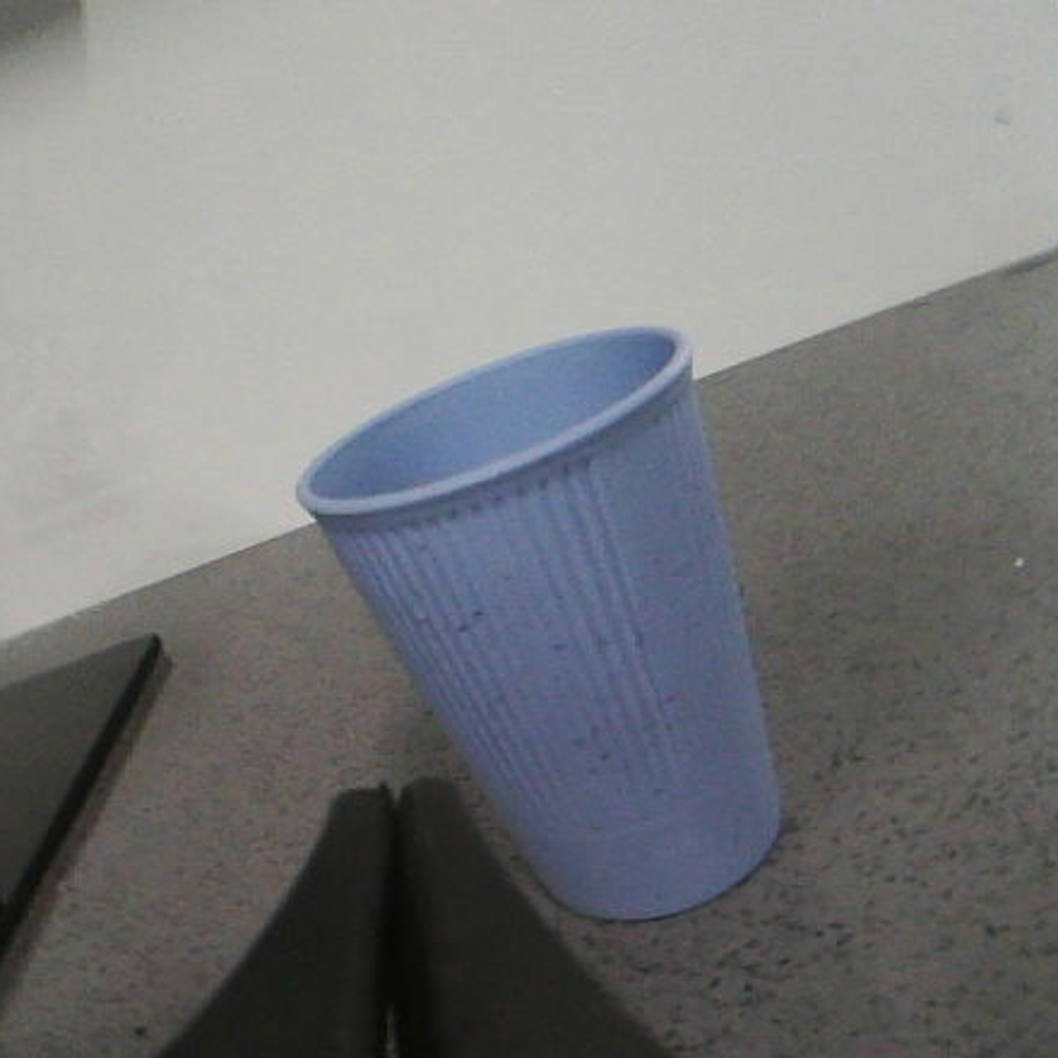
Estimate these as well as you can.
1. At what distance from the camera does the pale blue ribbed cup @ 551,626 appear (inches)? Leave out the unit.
8.1
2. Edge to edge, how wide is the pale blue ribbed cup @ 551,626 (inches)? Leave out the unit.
2.5
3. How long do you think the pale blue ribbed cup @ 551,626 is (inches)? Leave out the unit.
4.8
